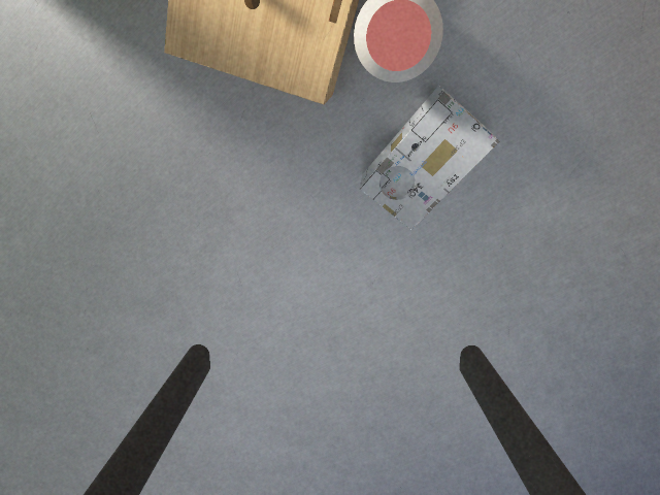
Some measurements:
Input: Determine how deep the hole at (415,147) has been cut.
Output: about 6 millimetres
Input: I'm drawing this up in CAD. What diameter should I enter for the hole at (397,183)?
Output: about 25 millimetres
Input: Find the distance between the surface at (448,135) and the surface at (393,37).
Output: about 94 millimetres
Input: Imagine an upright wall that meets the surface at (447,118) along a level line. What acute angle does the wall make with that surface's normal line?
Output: about 0 degrees
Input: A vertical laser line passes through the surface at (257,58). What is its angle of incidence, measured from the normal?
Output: about 0 degrees
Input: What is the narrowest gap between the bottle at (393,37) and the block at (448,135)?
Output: about 21 millimetres
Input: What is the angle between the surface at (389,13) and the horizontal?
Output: about 0 degrees
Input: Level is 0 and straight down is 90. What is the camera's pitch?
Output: about 61 degrees
